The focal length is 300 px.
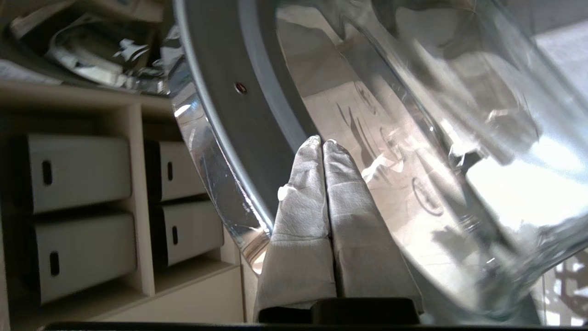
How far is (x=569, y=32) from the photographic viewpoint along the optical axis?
0.66m
